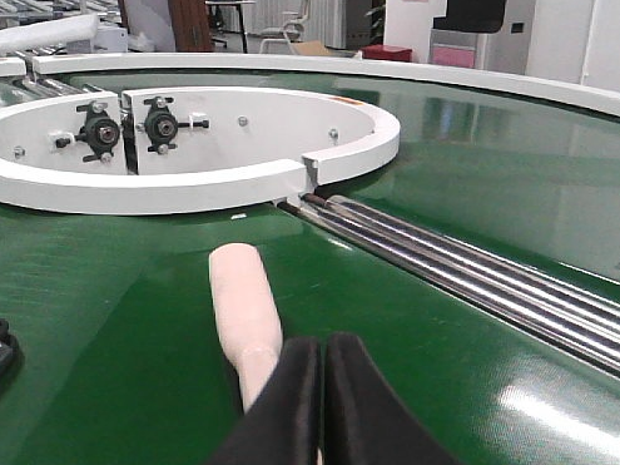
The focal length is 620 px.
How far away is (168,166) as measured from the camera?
1199mm

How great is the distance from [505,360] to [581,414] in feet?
0.209

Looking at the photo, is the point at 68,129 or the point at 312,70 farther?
the point at 312,70

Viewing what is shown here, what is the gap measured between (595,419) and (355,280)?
0.225 m

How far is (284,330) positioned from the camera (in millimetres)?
468

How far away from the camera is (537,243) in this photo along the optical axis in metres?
0.633

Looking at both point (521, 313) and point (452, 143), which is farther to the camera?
point (452, 143)

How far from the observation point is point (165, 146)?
1.180 meters

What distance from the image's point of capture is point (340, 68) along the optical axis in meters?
1.681

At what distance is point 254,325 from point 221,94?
903 millimetres

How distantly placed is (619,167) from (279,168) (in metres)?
0.503

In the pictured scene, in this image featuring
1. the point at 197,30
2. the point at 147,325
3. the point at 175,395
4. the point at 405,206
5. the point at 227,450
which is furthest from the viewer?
the point at 197,30

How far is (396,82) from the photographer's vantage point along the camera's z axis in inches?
61.08

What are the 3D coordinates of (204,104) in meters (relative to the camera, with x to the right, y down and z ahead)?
(-0.201, -0.245, 1.188)

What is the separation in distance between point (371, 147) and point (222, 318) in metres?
0.476

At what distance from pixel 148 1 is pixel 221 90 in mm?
1181

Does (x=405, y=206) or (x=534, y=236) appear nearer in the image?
(x=534, y=236)

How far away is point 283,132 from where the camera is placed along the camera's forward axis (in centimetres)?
117.7

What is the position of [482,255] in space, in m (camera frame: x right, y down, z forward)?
(0.167, 0.022, 0.600)

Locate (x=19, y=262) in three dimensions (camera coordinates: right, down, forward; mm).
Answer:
(-261, 27, 566)

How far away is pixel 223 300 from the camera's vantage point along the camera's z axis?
0.398 metres

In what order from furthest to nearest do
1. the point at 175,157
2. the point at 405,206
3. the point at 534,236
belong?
the point at 175,157 > the point at 405,206 > the point at 534,236

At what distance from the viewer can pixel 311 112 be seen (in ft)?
3.752
